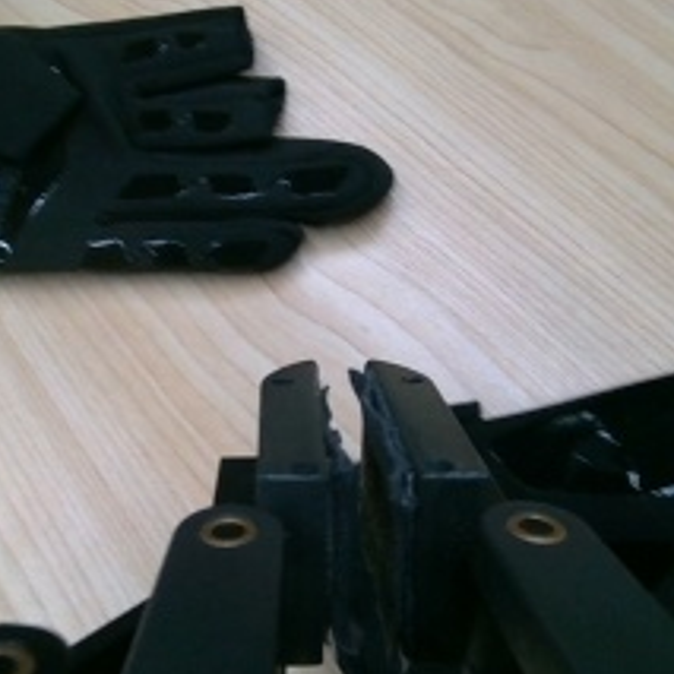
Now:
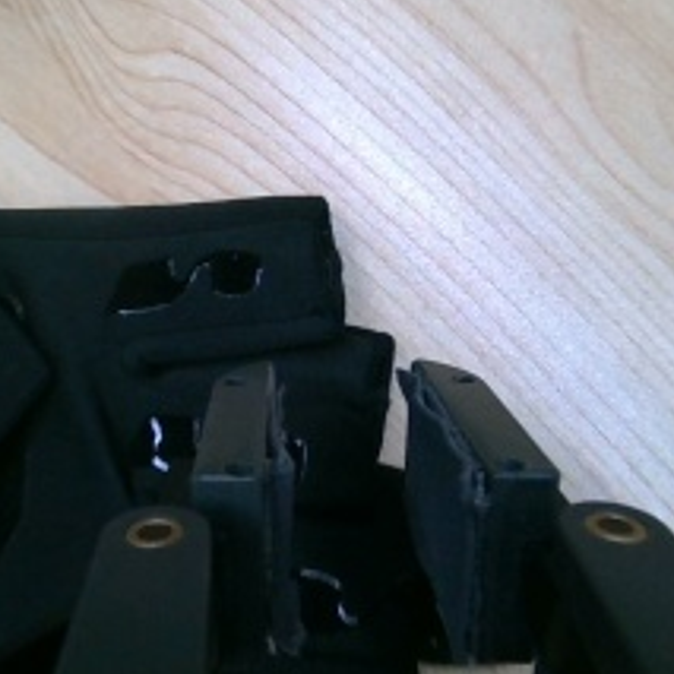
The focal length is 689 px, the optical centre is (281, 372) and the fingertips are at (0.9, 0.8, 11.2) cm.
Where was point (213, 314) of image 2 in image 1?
[178, 61]
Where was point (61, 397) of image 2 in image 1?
[90, 105]
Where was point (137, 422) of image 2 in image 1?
[137, 115]
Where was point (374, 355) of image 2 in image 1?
[272, 86]
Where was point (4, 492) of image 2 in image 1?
[57, 164]
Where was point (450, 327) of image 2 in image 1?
[320, 81]
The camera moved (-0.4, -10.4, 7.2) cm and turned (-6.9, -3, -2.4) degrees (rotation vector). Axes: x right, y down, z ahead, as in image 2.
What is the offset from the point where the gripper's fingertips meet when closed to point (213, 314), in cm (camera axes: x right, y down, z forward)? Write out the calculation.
In image 1: (178, 61)
Lens distortion: small
Corrected for the turn = (178, 61) rotated by (6.9, 3, 2.4) degrees = (225, -46)
Parallax in y = -46 - 314 = -360 px
Pixels from centre = -46 - 372 = -418 px
Depth = (focal length * move down - pixels from centre * move ahead) / parallax = (689 * (-10.4) - (-418) * 7.2) / (-360) = (-7165.6 - (-3009.6)) / (-360) = -4156 / (-360) = 11.5 cm
Right of the camera = (x - centre x) * depth / focal length = (213 - 281) * 11.5 / 689 = -1.1 cm
Down from the camera = (y - centre y) * depth / focal length = (314 - 372) * 11.5 / 689 = -1.0 cm
Offset = (right, down, depth) - fingertips = (-1.1, -1.0, 11.5) - (0.9, 0.8, 11.2) = (-2.0, -1.8, 0.3) cm
Is that point where the fingertips would close? maybe
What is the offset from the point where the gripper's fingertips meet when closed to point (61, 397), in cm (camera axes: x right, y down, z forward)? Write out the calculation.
In image 1: (90, 105)
Lens distortion: small
Corrected for the turn = (90, 105) rotated by (6.9, 3, 2.4) degrees = (132, 1)
Parallax in y = 1 - 397 = -396 px
Pixels from centre = 1 - 372 = -371 px
Depth = (focal length * move down - pixels from centre * move ahead) / parallax = (689 * (-10.4) - (-371) * 7.2) / (-396) = (-7165.6 - (-2671.2)) / (-396) = -4494.4 / (-396) = 11.3 cm
Right of the camera = (x - centre x) * depth / focal length = (61 - 281) * 11.3 / 689 = -3.6 cm
Down from the camera = (y - centre y) * depth / focal length = (397 - 372) * 11.3 / 689 = 0.4 cm
Offset = (right, down, depth) - fingertips = (-3.6, 0.4, 11.3) - (0.9, 0.8, 11.2) = (-4.5, -0.4, 0.1) cm
Is that point where the fingertips would close? maybe
